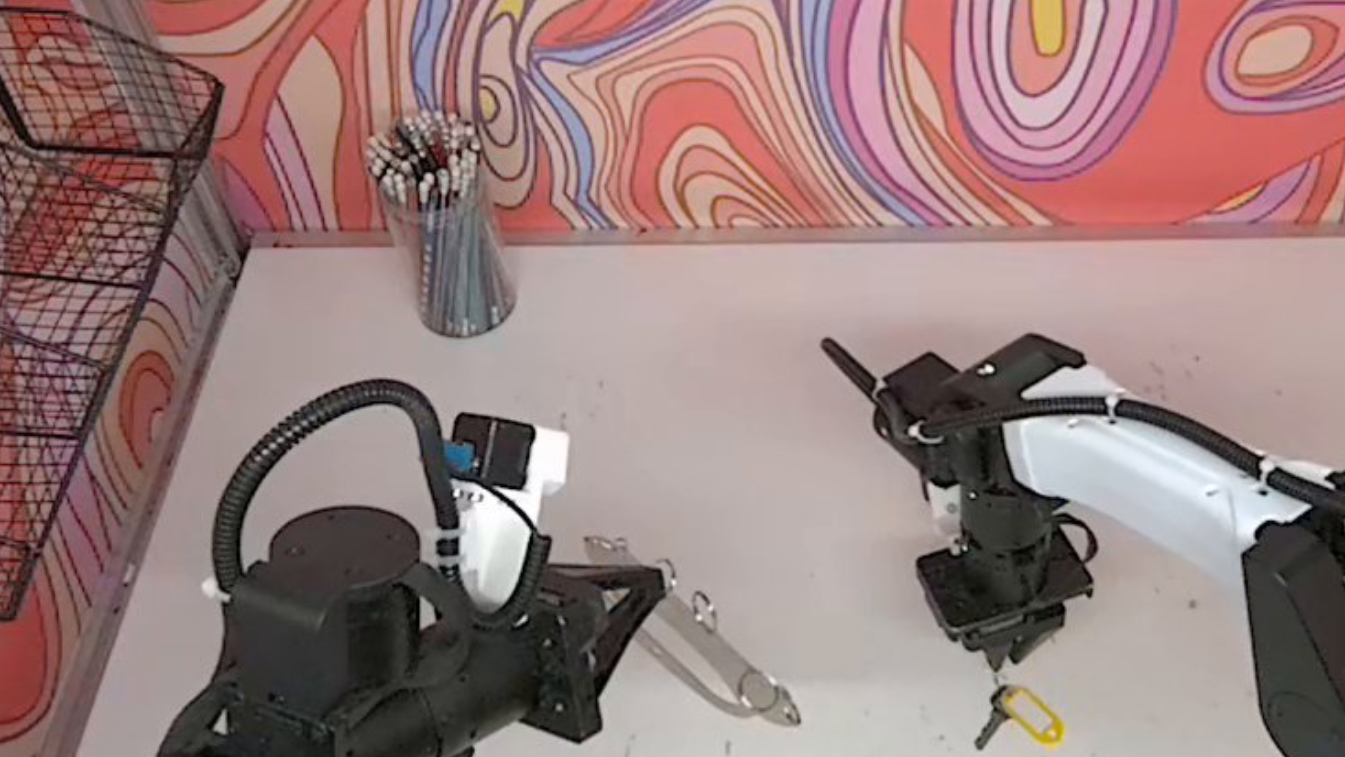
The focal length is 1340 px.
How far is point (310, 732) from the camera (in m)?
0.509
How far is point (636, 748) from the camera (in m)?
0.921
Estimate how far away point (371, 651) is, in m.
0.522
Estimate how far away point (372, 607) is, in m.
0.513
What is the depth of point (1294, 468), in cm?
61.8
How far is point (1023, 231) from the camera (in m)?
1.290
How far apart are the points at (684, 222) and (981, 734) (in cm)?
57.2
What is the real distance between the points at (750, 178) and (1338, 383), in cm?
54.7
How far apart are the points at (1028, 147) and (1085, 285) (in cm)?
13.7
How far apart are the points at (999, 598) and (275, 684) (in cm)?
47.5
